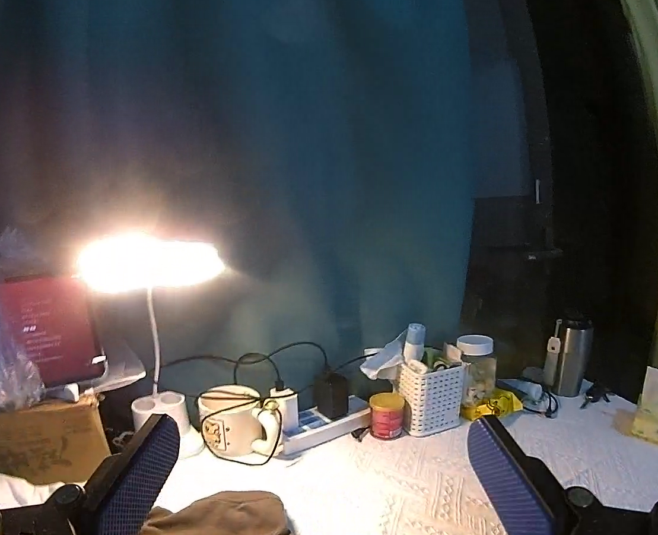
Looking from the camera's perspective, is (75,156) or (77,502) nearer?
(77,502)

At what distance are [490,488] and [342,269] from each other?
47.6cm

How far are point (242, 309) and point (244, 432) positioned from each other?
0.184 metres

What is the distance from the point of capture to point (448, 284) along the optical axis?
585mm

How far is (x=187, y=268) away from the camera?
1.381 ft

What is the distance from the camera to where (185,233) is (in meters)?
0.482

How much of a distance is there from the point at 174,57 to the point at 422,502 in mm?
689

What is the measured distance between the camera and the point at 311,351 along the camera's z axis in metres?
0.566

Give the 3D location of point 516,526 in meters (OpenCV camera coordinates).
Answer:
(0.048, 0.062, 0.065)

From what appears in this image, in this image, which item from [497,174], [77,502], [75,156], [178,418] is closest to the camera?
[77,502]

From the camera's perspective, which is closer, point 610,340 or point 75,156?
point 75,156

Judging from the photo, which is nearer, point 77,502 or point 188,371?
point 77,502

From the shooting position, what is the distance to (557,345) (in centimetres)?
61.1

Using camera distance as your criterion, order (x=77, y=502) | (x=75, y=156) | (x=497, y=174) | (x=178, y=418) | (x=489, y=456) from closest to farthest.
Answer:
1. (x=77, y=502)
2. (x=489, y=456)
3. (x=75, y=156)
4. (x=178, y=418)
5. (x=497, y=174)

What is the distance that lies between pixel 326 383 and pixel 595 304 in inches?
29.09

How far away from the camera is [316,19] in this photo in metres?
0.448

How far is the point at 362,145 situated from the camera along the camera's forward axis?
1.663 ft

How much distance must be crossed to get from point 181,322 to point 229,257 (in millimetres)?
124

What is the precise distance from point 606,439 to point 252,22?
856 mm

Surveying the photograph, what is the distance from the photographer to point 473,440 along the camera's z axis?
0.323 feet

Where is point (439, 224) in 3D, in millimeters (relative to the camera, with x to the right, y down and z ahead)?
(172, -71, 553)

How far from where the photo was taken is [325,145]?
1.631 feet

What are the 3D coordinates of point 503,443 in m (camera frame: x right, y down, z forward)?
(0.048, 0.046, 0.083)
